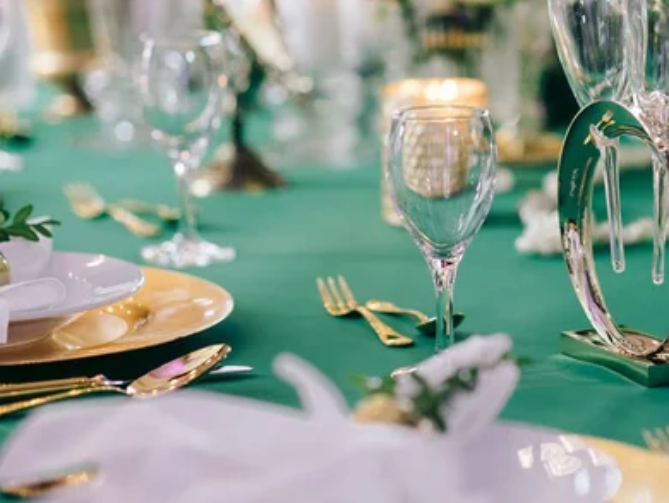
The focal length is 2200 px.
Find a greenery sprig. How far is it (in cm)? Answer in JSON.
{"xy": [429, 393], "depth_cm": 116.0}
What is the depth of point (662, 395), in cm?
140.9
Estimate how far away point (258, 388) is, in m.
1.420
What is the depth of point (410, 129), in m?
1.414
